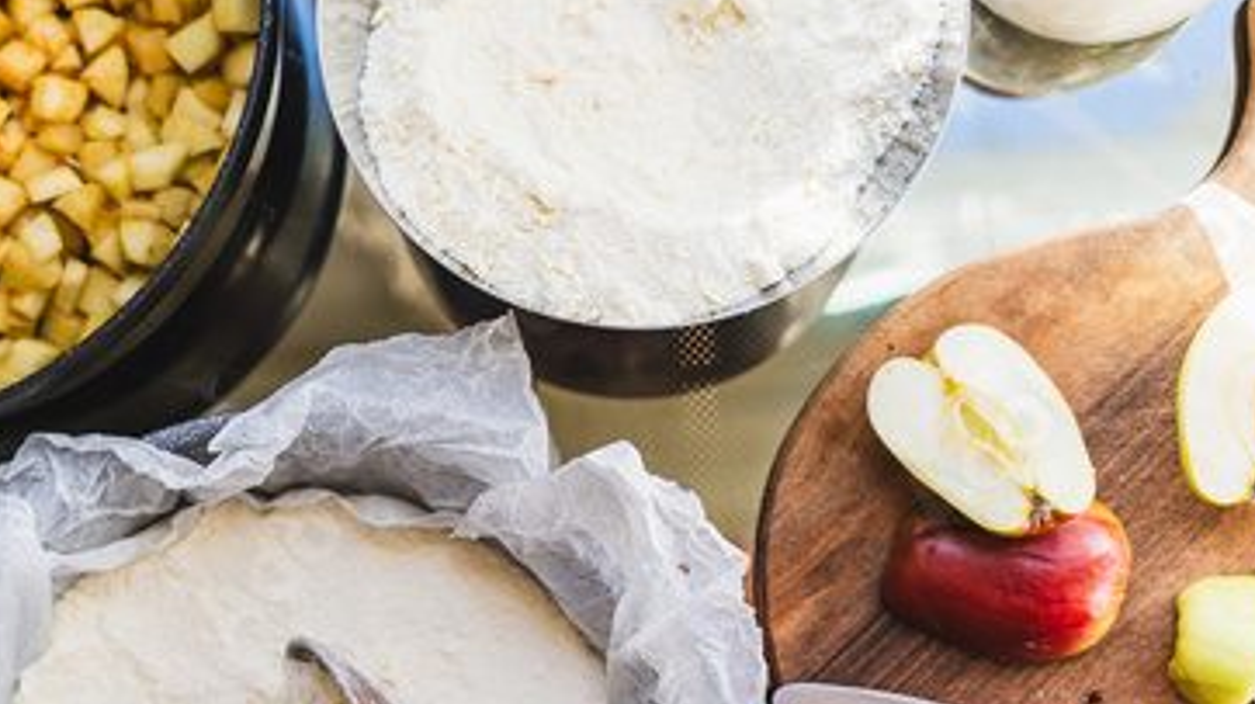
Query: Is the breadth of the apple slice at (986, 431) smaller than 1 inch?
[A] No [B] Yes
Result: A
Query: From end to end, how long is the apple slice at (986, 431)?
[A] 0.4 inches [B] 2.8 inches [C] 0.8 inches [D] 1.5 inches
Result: B
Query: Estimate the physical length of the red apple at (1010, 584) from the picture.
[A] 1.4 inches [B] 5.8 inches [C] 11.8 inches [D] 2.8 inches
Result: D
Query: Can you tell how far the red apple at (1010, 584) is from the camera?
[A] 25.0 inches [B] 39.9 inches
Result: A
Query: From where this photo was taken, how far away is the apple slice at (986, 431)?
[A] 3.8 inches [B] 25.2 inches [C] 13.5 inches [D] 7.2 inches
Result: B
